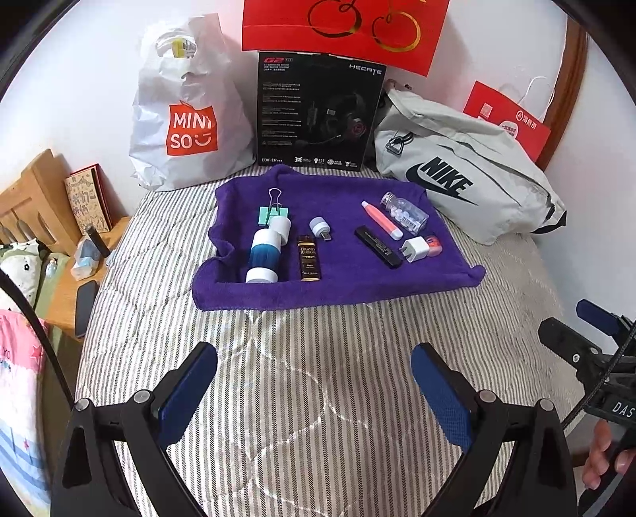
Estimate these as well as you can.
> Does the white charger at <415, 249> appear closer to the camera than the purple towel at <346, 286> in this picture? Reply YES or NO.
NO
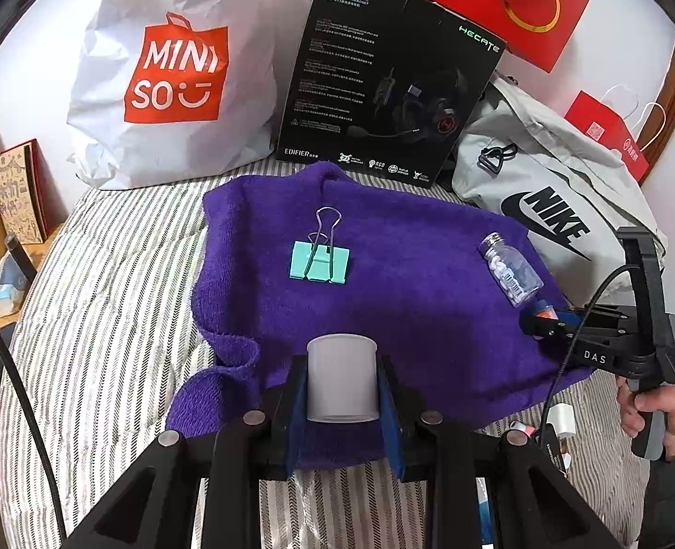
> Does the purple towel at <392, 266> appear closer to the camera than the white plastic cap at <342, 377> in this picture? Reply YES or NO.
NO
